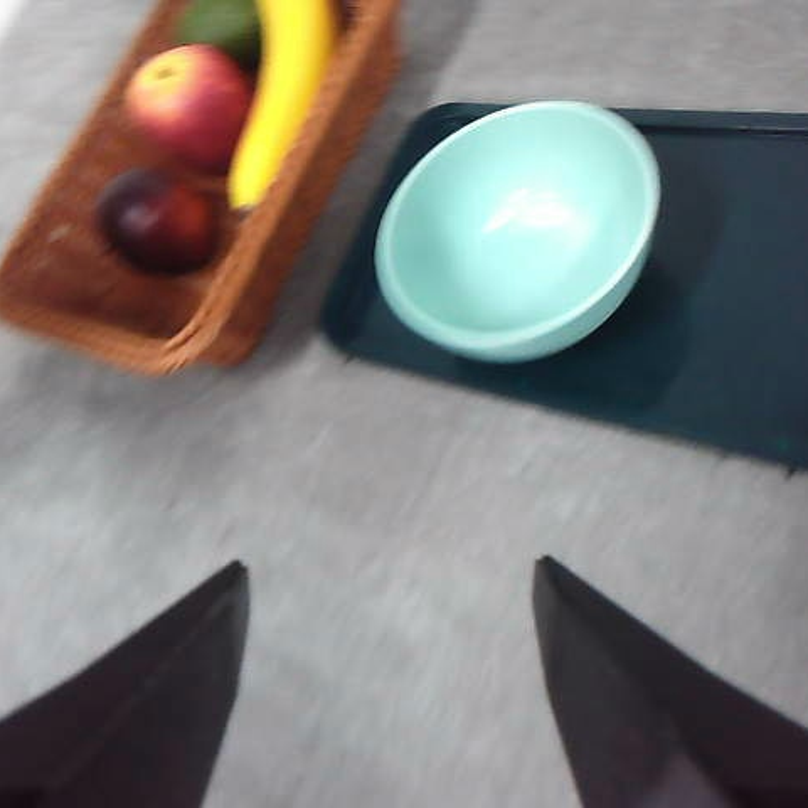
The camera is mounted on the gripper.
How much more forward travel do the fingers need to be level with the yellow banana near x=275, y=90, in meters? Close to 0.377 m.
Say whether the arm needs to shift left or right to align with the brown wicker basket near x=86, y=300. Pretty sure it's left.
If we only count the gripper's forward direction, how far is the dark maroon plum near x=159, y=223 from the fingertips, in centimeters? 33.6 cm ahead.
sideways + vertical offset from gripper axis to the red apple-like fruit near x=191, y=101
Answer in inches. You'd move 4.6 in left and 2.9 in up.
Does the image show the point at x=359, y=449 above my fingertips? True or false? True.
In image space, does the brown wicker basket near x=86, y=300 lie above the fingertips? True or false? True.
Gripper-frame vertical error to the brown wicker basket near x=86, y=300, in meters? Move the gripper 0.046 m down.
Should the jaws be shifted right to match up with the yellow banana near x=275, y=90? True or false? False.
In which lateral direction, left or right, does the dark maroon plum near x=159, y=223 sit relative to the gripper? Pretty sure it's left.
